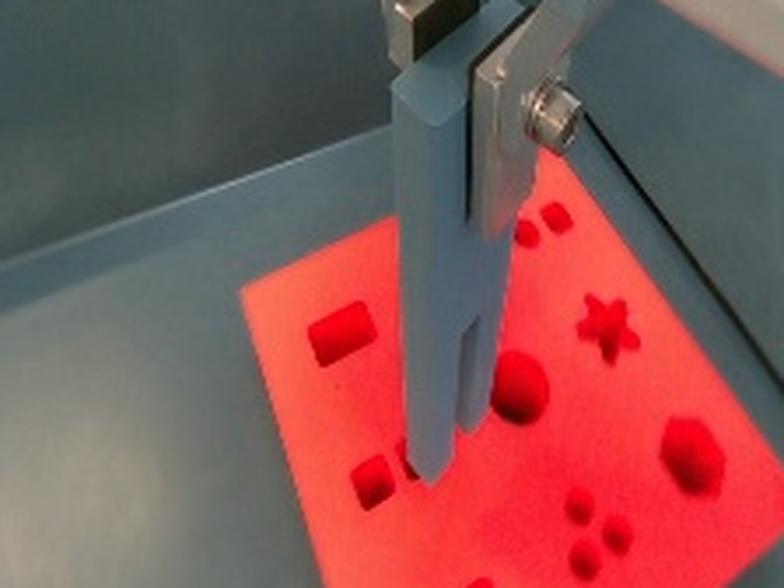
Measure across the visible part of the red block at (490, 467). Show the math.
Physical size ~ 23.1 cm
Opposite edges: (312, 538), (719, 378)
Size in the image = sqrt((719 - 312)**2 + (538 - 378)**2) = 437 px
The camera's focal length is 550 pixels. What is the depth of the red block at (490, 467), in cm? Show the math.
Depth = focal length * physical size / size in the image = 550 * 23.1 / 437 = 29.1 cm
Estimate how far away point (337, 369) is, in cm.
29.9
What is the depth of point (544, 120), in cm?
11.2
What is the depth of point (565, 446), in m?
0.285
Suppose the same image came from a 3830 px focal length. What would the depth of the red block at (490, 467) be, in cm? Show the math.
Depth = focal length * physical size / size in the image = 3830 * 23.1 / 437 = 202.5 cm
